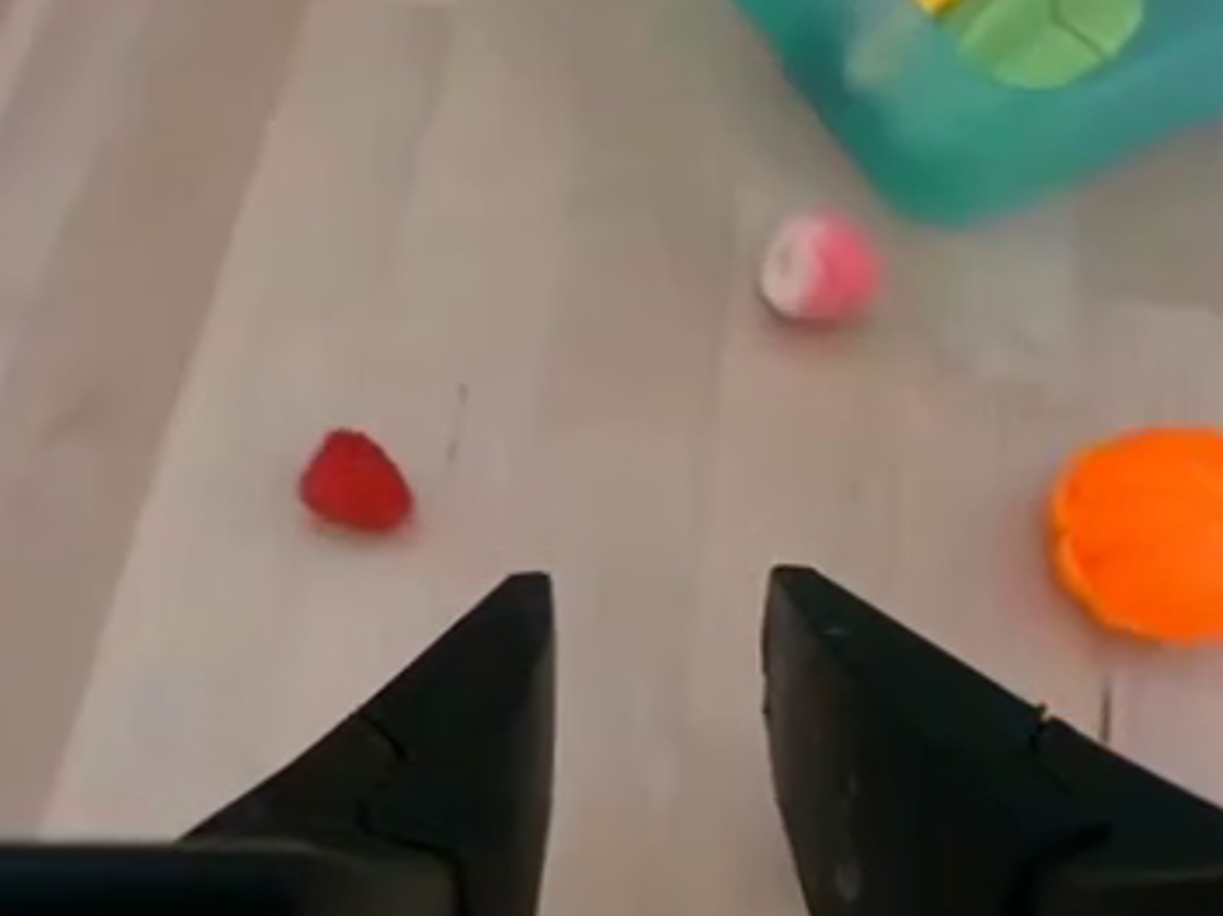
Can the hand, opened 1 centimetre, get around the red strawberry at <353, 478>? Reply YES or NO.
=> NO
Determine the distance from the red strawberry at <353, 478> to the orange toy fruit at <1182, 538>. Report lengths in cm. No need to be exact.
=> 19 centimetres
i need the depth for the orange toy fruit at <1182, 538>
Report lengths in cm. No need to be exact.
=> 25 centimetres
